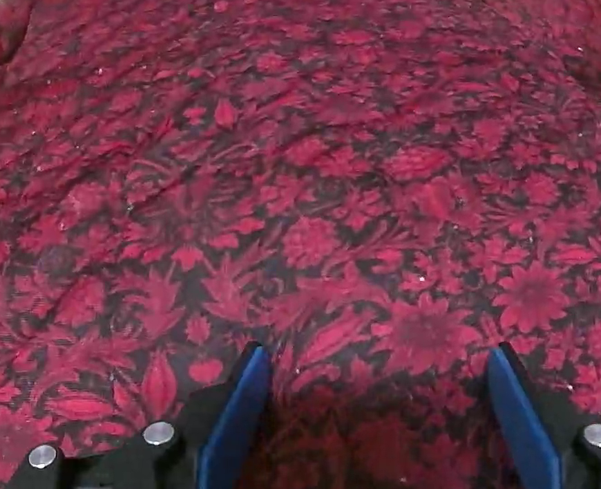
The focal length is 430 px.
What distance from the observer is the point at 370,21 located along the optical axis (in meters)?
0.239

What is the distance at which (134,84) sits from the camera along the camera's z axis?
0.644 ft

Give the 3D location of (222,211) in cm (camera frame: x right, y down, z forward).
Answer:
(-2.8, -1.1, 14.7)

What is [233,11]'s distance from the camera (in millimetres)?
241

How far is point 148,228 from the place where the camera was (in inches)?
5.62

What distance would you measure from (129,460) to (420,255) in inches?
4.27

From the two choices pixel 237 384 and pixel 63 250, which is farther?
pixel 63 250

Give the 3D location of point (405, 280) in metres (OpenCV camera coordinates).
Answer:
(0.034, 0.012, 0.133)

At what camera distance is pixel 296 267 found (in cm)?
13.5

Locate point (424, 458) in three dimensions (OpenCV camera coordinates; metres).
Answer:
(0.032, 0.058, 0.102)

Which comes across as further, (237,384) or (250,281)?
(250,281)

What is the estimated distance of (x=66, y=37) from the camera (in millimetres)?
228

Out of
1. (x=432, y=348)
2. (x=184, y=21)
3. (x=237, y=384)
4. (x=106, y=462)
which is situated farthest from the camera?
(x=184, y=21)

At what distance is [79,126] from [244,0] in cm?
14.4

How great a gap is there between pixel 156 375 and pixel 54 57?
8.51 inches

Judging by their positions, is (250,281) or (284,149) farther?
(284,149)

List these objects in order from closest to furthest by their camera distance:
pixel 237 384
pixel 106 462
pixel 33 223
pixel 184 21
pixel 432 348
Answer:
pixel 106 462, pixel 237 384, pixel 432 348, pixel 33 223, pixel 184 21

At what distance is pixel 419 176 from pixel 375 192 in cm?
2.2

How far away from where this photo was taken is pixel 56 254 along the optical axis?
13.6 cm

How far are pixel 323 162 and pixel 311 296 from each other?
5.9 cm

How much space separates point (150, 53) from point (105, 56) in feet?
0.097

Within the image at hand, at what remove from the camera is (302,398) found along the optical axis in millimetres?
111

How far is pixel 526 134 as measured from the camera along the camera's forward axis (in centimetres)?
18.8
